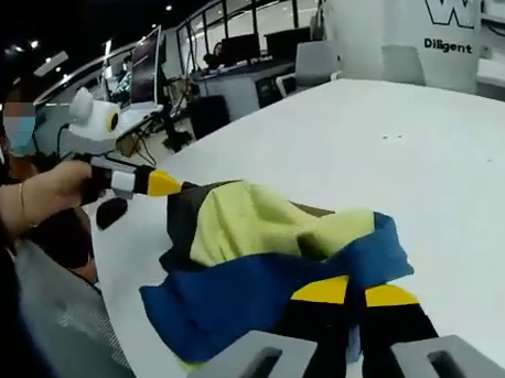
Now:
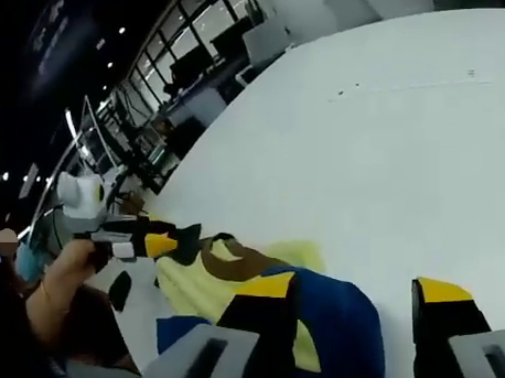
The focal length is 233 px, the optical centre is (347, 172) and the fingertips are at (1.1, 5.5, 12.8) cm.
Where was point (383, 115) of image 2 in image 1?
[411, 166]
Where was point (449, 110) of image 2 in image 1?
[465, 180]
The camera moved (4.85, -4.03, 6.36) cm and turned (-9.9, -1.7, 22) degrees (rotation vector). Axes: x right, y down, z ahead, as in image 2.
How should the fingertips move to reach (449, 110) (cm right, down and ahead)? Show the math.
Same point in image 1: (465, 180)
Lens distortion: too large to triangulate
Estimated depth ≈ 26.8 cm
Right of the camera ≈ 12.8 cm
Down from the camera ≈ -7.8 cm
Offset = (right, down, depth) - fingertips = (12.8, -7.8, 26.8) - (1.1, 5.5, 12.8) = (11.7, -13.3, 14.0) cm
Between the fingers? no
